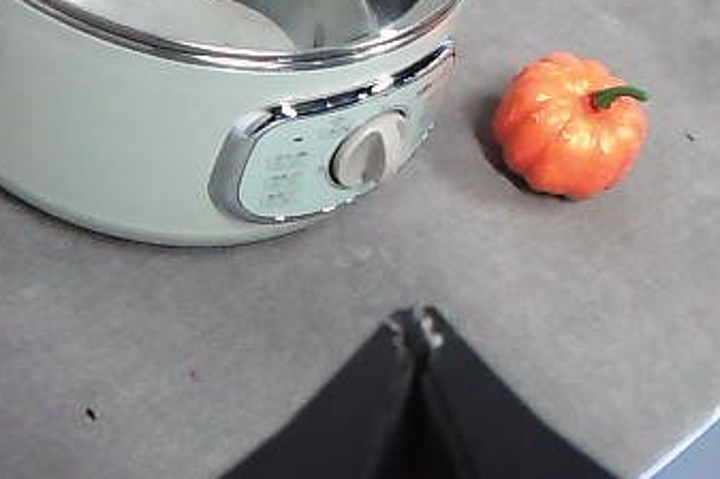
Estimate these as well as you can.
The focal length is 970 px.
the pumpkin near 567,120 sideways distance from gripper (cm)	right 8.0
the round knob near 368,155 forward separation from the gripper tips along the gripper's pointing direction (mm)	255
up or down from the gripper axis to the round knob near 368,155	down
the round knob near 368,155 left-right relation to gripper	left
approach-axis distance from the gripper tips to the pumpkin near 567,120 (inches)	14.3
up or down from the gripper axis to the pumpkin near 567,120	down
